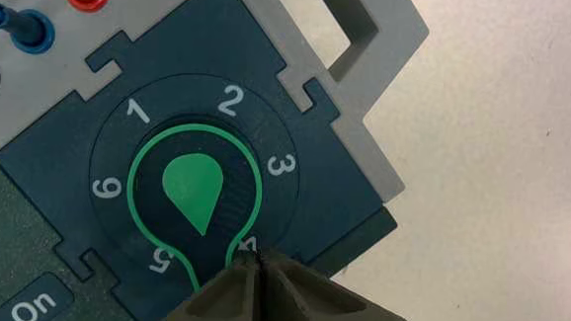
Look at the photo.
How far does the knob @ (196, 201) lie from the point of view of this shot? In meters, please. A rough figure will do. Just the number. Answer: 0.13
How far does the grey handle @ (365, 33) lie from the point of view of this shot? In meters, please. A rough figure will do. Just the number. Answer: 0.16
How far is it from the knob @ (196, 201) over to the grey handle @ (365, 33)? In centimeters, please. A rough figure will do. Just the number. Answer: 9
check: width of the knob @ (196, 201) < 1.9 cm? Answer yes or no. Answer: no
